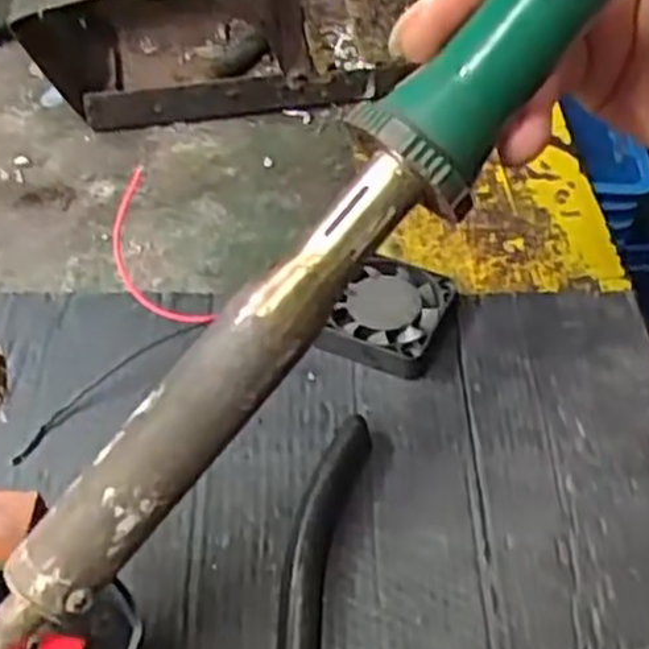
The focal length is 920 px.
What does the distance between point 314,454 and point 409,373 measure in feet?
0.135

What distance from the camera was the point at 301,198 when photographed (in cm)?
36.0

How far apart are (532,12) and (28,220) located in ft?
0.744

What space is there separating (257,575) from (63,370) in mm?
95

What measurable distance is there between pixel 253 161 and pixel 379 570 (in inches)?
7.21

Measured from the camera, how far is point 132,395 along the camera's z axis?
0.296 m

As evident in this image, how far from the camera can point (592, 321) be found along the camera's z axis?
0.307 metres

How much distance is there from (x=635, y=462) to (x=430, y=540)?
0.066 meters

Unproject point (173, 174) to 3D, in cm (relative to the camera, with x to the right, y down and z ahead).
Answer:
(-6.0, -6.0, 36.8)

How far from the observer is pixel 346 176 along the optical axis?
1.208 ft

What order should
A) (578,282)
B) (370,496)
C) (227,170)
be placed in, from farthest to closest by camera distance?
(227,170)
(578,282)
(370,496)

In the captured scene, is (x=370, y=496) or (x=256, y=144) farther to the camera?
(x=256, y=144)

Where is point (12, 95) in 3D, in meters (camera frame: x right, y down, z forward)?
(-0.135, -0.099, 0.403)

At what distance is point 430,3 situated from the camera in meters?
0.201

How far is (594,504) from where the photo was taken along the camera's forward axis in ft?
0.869

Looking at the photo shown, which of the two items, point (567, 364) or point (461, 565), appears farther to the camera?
point (567, 364)

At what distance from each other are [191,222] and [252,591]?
0.151m

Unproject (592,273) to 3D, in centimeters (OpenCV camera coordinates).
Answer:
(9.7, -1.8, 32.7)

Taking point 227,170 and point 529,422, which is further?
point 227,170

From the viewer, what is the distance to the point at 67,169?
0.369 meters

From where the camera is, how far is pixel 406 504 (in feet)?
0.886

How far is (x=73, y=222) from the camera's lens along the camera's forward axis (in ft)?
1.155

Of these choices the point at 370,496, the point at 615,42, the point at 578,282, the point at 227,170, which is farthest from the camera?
the point at 227,170
